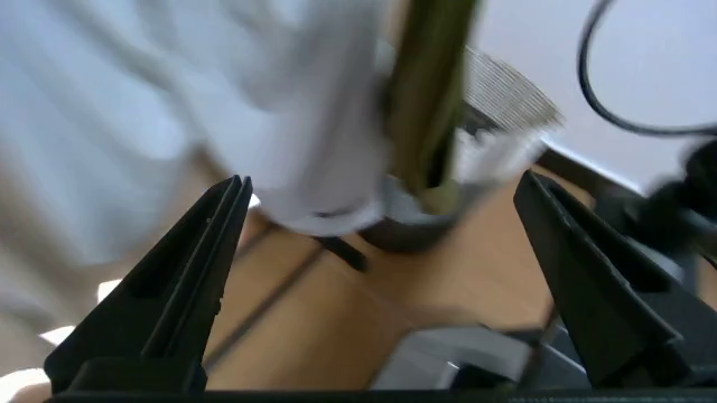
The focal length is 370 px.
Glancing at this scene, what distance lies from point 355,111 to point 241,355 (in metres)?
0.600

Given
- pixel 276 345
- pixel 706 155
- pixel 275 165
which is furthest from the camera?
pixel 276 345

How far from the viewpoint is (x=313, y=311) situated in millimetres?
881

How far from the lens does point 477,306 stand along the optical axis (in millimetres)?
943

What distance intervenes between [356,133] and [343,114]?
4.8 centimetres

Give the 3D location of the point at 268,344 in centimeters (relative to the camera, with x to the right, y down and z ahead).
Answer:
(-19.5, 32.6, 82.2)

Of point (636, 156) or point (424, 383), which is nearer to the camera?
point (424, 383)

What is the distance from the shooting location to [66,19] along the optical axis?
1.275ft

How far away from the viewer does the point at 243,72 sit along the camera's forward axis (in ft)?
1.560

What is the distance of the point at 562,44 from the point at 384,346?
1034 millimetres

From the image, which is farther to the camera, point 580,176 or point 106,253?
point 580,176

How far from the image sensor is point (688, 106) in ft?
3.399

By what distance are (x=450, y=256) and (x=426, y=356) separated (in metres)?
0.446

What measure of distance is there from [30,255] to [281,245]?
1.691 ft

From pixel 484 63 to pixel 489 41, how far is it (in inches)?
16.92

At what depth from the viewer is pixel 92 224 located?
0.595 meters

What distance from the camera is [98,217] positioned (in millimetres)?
600

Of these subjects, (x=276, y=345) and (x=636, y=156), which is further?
(x=636, y=156)

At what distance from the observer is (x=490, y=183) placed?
2.604 feet

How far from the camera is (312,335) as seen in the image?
84.6cm

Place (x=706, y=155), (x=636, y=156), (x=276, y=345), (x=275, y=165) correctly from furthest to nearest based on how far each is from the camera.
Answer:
(x=636, y=156) → (x=276, y=345) → (x=275, y=165) → (x=706, y=155)

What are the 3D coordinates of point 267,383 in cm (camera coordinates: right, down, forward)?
(-18.5, 39.1, 77.1)

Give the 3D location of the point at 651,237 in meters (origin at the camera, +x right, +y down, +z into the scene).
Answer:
(0.395, 0.049, 0.472)
